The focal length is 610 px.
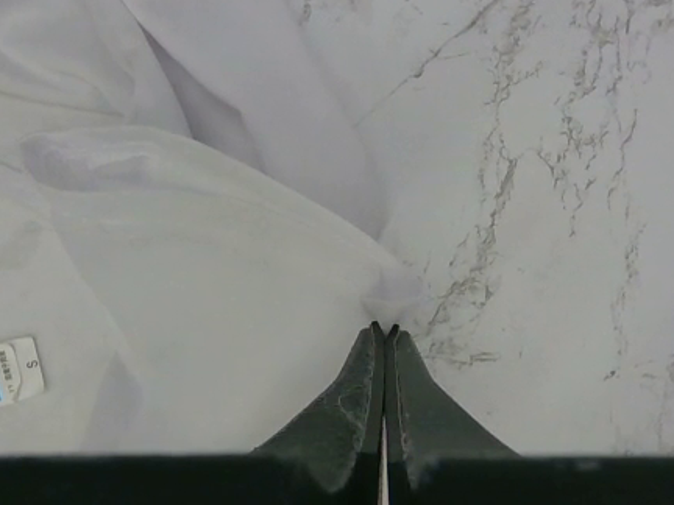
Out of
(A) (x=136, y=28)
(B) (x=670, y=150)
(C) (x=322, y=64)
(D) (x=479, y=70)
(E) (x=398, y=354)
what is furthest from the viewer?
(B) (x=670, y=150)

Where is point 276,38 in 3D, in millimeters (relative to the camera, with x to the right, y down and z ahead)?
(-27, -97, 279)

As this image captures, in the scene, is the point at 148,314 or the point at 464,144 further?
the point at 464,144

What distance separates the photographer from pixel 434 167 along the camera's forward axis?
32.5 cm

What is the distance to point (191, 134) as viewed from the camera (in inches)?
11.06

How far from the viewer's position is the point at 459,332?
12.55 inches

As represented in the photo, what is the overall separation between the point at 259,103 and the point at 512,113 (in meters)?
0.150

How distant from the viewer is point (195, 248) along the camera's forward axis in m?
0.275

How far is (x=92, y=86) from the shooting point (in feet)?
0.928

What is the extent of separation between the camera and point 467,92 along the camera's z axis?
0.335m

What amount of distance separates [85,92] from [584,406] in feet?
0.994

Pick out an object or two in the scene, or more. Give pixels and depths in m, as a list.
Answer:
- white t-shirt [178,275]: 0.276 m
- blue size label [2,376]: 0.261 m

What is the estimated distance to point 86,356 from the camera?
27.0cm

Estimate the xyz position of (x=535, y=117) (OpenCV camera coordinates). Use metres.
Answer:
(0.116, -0.078, 0.346)

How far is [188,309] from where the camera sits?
0.279 m

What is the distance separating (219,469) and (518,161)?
1.087 ft

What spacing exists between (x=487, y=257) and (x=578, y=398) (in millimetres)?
97

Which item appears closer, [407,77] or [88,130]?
[88,130]
